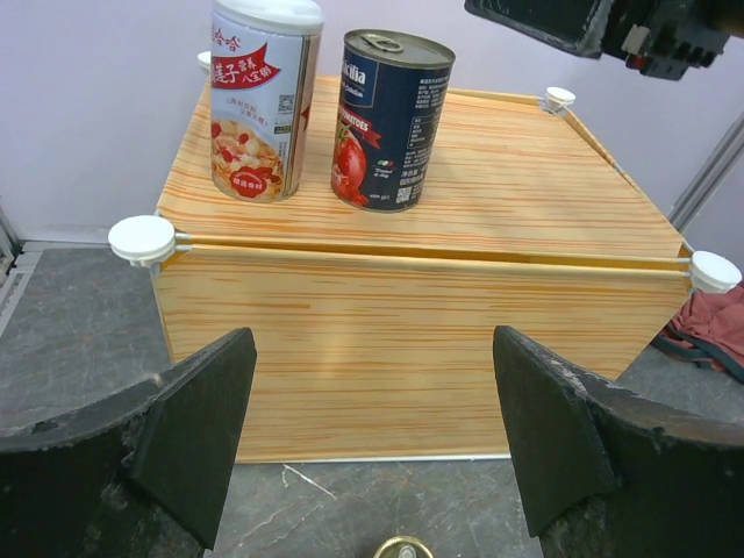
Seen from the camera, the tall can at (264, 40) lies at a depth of 25.1 cm.
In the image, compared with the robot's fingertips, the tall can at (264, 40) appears higher.
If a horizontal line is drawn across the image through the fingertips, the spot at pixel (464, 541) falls below it.
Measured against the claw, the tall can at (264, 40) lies left.
